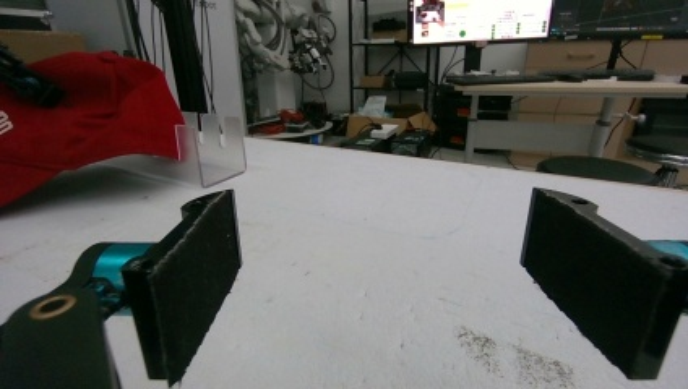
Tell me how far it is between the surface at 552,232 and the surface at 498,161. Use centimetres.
Approx. 261.5 centimetres
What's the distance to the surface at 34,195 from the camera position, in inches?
Approx. 14.5 inches
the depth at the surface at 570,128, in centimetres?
Approx. 169.6 centimetres
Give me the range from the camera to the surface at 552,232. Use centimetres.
Approx. 8.9 centimetres
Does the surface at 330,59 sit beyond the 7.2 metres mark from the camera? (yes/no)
No
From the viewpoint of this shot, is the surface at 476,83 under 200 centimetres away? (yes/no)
Yes
